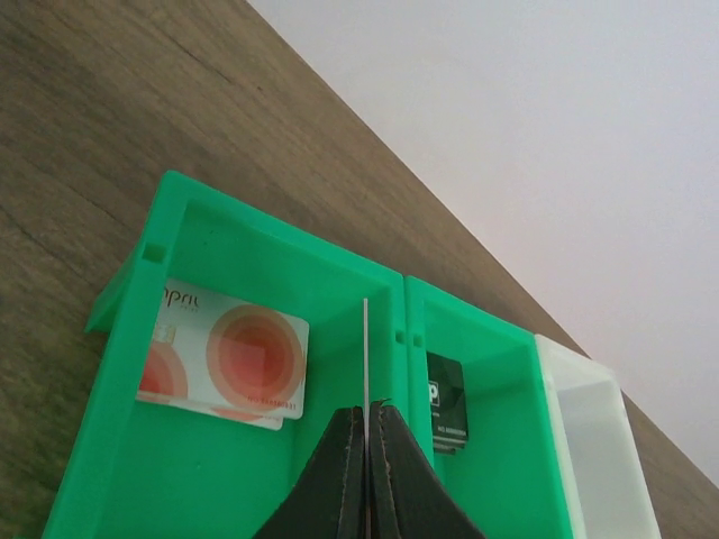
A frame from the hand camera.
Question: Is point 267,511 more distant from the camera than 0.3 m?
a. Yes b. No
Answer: b. No

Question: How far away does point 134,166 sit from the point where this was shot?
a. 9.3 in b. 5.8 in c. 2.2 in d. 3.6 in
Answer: a. 9.3 in

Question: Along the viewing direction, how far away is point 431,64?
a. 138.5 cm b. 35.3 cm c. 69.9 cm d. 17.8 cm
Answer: b. 35.3 cm

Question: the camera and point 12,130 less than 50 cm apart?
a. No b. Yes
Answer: b. Yes

